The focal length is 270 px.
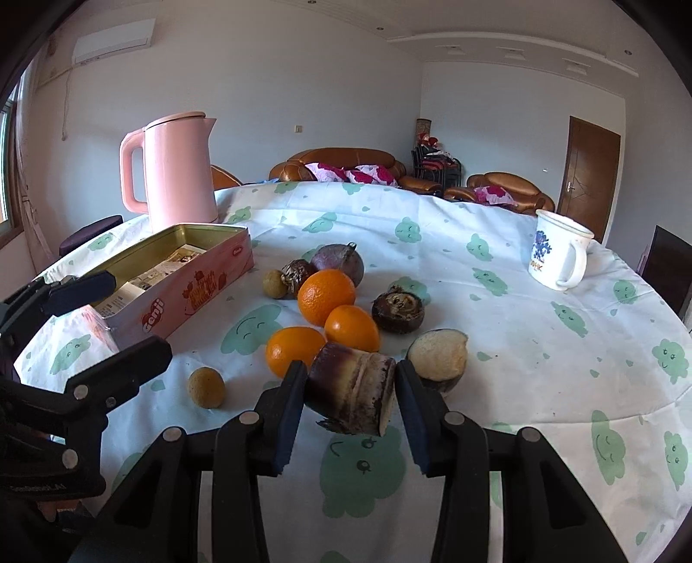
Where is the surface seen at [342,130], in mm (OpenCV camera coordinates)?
(-88, -2156, 2923)

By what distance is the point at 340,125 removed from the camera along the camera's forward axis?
9.416ft

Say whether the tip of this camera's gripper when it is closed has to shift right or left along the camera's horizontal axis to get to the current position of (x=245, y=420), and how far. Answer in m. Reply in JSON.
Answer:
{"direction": "left", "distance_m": 0.034}

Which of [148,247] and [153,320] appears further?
[148,247]

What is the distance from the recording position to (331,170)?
2.408 meters

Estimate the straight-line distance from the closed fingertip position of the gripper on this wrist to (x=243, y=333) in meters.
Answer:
0.113

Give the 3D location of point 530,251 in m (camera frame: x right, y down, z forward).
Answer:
(0.308, -0.079, 0.369)

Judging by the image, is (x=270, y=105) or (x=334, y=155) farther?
(x=334, y=155)

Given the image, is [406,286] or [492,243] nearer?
[406,286]

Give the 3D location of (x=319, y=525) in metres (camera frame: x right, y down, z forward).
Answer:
(-0.014, 0.106, 0.090)

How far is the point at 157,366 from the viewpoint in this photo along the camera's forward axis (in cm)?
9.2

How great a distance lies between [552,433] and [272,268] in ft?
1.043

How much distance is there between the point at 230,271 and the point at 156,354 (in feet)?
0.623

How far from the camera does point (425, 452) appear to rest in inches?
2.61

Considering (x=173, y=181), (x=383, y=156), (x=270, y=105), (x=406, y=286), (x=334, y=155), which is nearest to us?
(x=406, y=286)

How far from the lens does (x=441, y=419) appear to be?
0.249ft

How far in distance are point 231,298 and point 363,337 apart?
0.487ft

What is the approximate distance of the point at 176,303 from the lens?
20.1 cm

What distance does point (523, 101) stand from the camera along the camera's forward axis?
2.504m

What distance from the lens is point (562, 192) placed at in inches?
108.05

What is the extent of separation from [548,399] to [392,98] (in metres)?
4.430

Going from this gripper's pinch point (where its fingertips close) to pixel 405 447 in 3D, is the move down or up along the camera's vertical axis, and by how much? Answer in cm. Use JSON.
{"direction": "down", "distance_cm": 4.6}

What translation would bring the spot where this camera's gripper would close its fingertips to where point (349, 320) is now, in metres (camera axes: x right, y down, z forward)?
(-0.001, -0.021, 0.049)

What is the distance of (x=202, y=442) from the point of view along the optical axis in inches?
2.58

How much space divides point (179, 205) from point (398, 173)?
3521mm

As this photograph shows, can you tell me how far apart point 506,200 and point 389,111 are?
2.190 meters

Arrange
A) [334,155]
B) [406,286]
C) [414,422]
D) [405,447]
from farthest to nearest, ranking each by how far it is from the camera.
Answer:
[334,155], [406,286], [405,447], [414,422]
